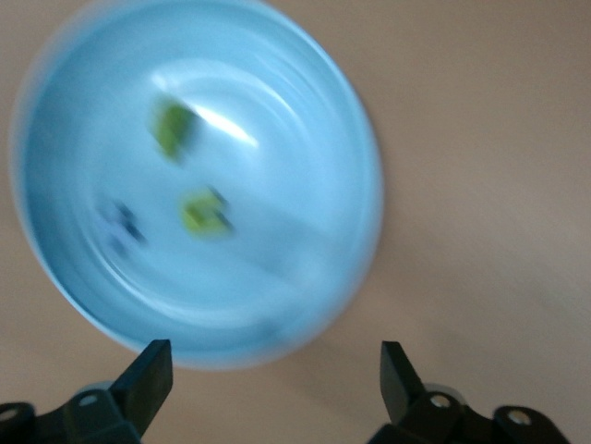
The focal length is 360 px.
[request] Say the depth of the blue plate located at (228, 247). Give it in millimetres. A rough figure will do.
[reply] I'd estimate 217 millimetres.
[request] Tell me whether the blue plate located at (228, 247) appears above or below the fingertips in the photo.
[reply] In the photo, the blue plate located at (228, 247) is above the fingertips.
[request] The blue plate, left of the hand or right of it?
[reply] For the blue plate, it's left.
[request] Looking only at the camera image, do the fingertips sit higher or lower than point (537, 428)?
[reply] In the camera image, the fingertips appear higher than point (537, 428).
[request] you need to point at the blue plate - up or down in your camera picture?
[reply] Direction: up.
